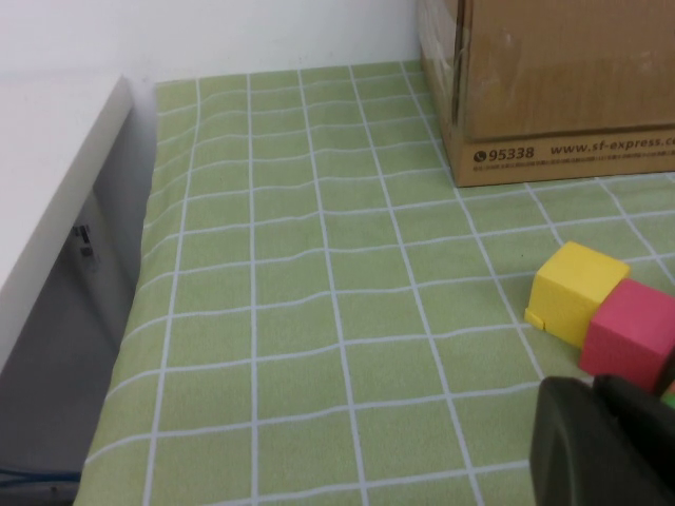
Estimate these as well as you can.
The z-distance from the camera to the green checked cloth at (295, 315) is 36.1 cm.
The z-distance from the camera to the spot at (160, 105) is 58.1 cm.
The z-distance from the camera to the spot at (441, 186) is 45.2 cm.
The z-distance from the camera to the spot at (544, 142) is 42.5 cm.
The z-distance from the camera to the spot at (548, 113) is 40.8 cm.
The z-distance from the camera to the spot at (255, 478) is 28.8 cm.
